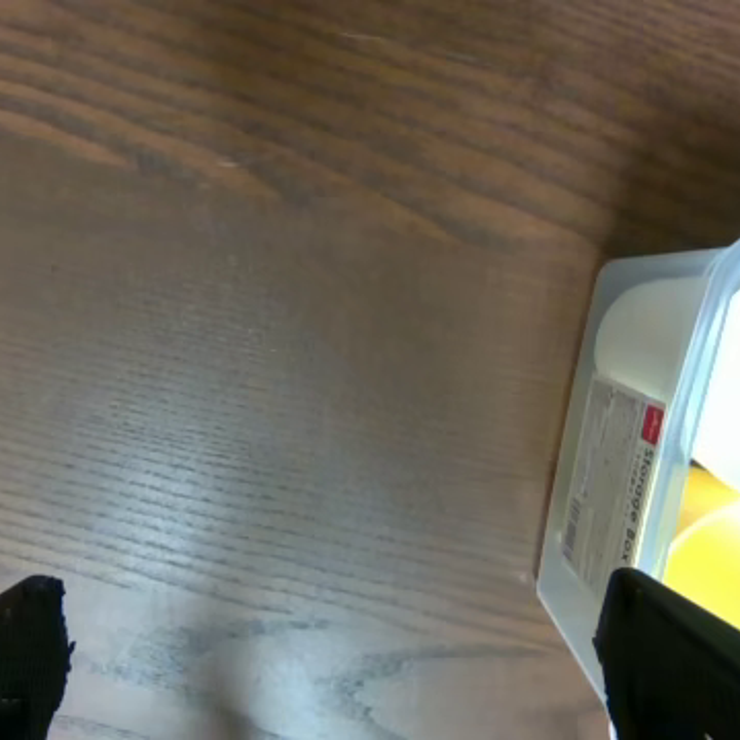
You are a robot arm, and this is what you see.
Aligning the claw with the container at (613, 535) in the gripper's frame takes 0.104 m to the right and 0.084 m down.
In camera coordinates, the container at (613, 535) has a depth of 0.235 m.
